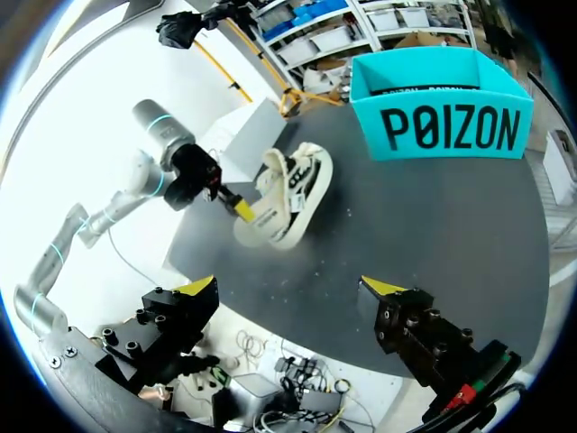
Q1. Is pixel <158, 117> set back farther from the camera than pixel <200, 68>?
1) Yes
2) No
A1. 2

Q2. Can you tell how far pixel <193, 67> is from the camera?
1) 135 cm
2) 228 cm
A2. 1

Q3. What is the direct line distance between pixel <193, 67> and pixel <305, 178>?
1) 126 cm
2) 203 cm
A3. 2

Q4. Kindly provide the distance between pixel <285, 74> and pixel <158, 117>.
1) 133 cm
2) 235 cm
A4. 2

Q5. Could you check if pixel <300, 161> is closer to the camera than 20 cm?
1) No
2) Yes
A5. 1

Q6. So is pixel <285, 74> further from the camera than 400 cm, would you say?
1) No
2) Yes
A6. 1

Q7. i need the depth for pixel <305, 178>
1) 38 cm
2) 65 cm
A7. 1

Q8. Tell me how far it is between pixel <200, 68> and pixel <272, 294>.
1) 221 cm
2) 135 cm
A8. 1

